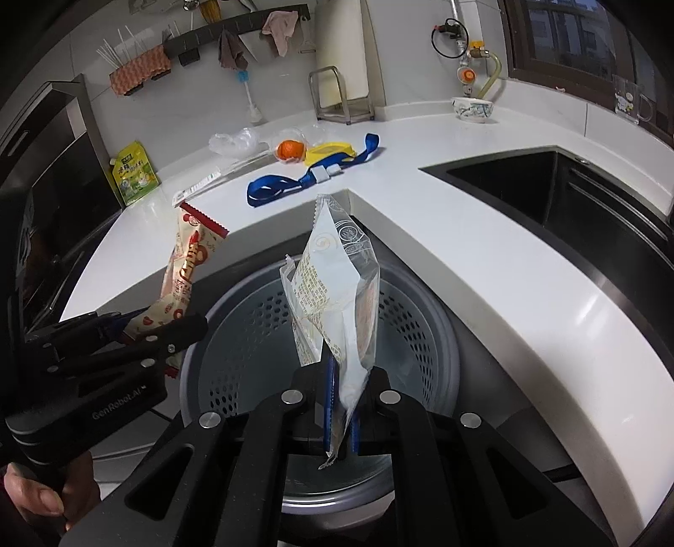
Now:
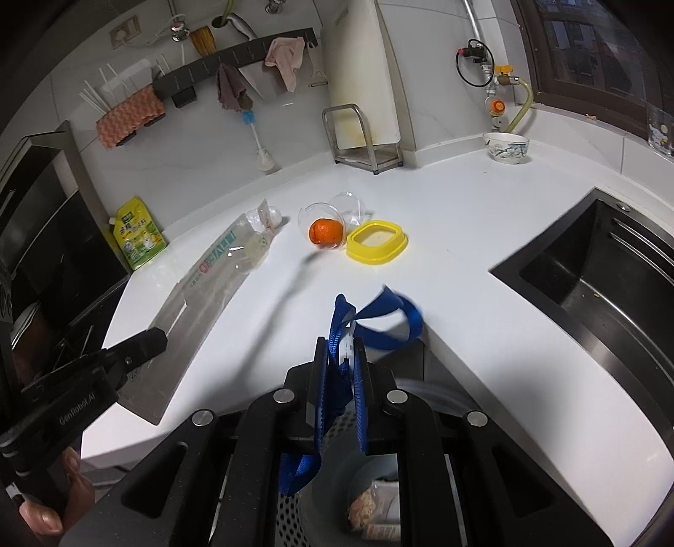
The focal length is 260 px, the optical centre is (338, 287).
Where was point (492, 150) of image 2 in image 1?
[457, 110]
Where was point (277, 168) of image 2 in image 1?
[265, 121]
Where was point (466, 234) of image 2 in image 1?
[408, 153]
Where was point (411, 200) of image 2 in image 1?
hidden
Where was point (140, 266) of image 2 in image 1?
[132, 203]
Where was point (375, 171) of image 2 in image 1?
[348, 122]
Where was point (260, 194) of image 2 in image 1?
hidden
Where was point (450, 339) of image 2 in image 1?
[371, 201]
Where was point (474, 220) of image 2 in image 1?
[419, 147]
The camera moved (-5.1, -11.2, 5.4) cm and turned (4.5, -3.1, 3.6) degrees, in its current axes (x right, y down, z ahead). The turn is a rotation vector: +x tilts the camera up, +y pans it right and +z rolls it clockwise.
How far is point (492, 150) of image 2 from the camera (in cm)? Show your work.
In image 1: (457, 110)
Lens distortion: too large to triangulate
Depth ~ 44.8 cm
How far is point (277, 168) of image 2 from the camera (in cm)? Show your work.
In image 1: (265, 121)
Lens distortion: too large to triangulate
Depth ~ 64.8 cm
